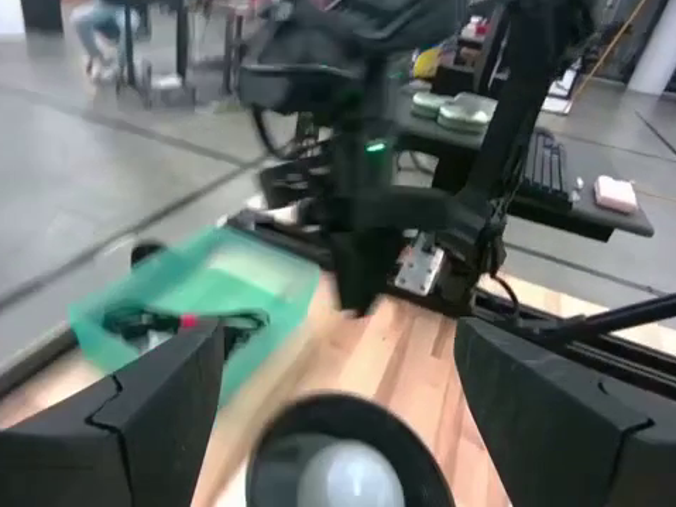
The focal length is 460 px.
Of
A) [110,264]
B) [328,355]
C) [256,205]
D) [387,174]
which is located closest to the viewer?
[387,174]

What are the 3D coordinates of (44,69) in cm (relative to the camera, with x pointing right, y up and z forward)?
(-289.4, 181.3, 425.7)

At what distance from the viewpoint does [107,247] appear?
82.07 inches

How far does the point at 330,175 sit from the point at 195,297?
0.331 meters

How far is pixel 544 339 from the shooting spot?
0.634m

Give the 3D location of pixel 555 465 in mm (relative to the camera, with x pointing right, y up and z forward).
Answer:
(34, -33, 74)

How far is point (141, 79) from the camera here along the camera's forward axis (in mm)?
3865

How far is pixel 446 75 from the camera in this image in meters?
1.205

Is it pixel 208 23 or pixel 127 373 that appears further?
pixel 208 23

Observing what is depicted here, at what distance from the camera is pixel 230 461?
0.414m

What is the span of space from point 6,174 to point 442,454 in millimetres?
2939

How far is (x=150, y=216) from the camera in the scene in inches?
93.74

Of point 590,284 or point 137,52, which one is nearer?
point 590,284

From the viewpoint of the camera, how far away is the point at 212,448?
420mm

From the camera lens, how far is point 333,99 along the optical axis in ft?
1.071

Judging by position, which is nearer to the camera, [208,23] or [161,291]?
[161,291]

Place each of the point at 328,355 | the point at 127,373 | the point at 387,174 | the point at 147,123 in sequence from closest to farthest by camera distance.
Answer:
the point at 127,373 → the point at 387,174 → the point at 328,355 → the point at 147,123

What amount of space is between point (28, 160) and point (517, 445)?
10.859 feet

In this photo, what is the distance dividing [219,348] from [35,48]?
6272 millimetres

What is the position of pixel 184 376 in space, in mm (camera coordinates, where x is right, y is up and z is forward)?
(-27, -21, 76)

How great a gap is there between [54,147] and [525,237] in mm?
3083

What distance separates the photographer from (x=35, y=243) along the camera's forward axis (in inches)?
79.49

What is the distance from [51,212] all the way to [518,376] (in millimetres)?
2666
